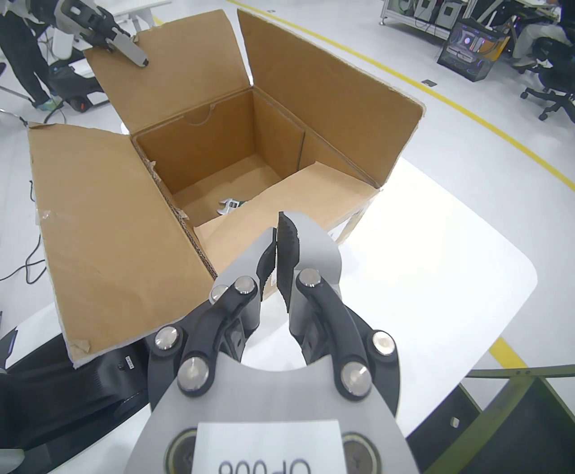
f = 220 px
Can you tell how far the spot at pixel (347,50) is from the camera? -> I'd say 215.9 cm.
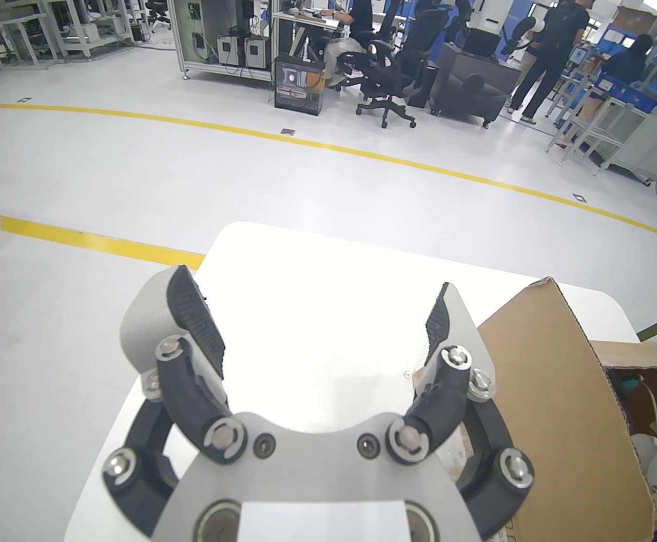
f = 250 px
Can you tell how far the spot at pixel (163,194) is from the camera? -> I'd say 150.0 cm.
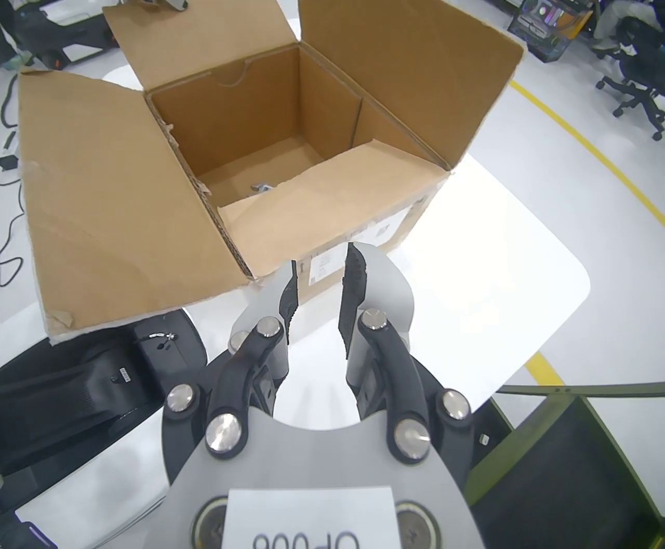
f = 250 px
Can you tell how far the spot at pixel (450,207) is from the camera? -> I'd say 43.1 cm.
